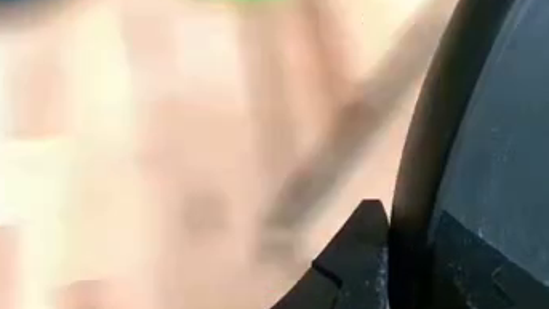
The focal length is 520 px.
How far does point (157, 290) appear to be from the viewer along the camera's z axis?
0.423 metres

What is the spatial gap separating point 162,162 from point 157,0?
0.158 m

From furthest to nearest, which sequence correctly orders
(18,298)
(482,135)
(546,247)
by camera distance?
(18,298)
(546,247)
(482,135)

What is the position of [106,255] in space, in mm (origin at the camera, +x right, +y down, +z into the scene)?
(-127, 77, 428)

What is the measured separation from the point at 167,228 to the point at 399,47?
0.271m

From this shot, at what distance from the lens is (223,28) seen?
0.498 metres

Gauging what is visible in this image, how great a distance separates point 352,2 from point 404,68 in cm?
8.5

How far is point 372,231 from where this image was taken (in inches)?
3.51

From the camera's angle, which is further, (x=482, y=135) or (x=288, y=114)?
(x=288, y=114)

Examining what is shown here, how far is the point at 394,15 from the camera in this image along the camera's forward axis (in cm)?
51.1

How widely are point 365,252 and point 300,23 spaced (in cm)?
44.5

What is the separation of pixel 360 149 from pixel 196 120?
0.147 metres

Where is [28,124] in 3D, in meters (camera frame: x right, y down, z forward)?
(-0.200, -0.026, 0.462)

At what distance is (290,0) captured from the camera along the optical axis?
50.8cm

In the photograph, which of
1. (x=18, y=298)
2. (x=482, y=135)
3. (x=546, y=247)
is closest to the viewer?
(x=482, y=135)

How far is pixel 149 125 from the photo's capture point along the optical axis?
1.532 feet

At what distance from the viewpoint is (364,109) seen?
479 mm

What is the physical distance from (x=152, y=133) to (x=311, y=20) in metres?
0.182

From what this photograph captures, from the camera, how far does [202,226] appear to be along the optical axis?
439mm

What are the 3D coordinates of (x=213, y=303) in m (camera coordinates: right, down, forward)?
(-0.045, 0.115, 0.422)

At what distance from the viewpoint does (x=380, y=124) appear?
1.560ft

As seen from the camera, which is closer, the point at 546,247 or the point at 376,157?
the point at 546,247

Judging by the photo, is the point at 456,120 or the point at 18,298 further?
the point at 18,298
